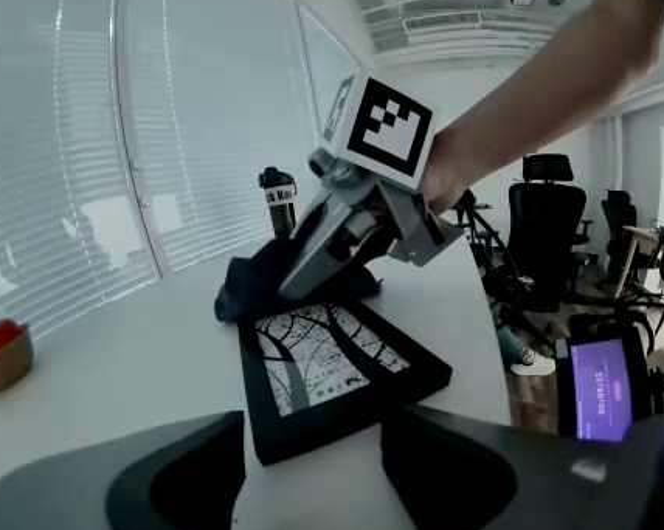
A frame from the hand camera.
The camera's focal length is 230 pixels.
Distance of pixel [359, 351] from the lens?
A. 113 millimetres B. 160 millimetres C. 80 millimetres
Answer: B
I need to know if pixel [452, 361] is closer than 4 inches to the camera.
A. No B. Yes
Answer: A
